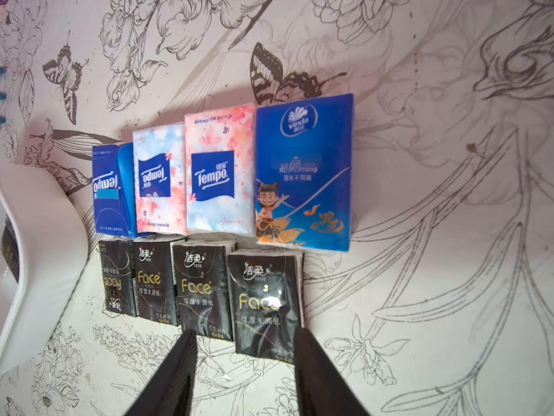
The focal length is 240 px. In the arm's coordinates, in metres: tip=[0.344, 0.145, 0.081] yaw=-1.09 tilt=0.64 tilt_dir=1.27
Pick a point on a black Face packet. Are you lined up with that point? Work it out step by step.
Black Face packet: at (266, 272)
Going straight down, the gripper lands at: (287, 296)
Error right in the image ≈ -0.013 m
Error up in the image ≈ 0.011 m
Image right, in the arm's axes = (cos(yaw), sin(yaw)) = (cos(-1.09), sin(-1.09)) = (0.462, -0.887)
Image up, in the arm's axes = (-sin(yaw), cos(yaw)) = (0.887, 0.462)
Move = error right × image right + error up × image up = -0.013 × (0.462, -0.887) + 0.011 × (0.887, 0.462) = (0.004, 0.017) m
Target = tip + move = (0.344, 0.145) + (0.004, 0.017) = (0.348, 0.162) m
Length of the move = √(0.004² + 0.017²) = 0.017 m
Lined up (within 0.02 m)? 0.017 < 0.02, so yes
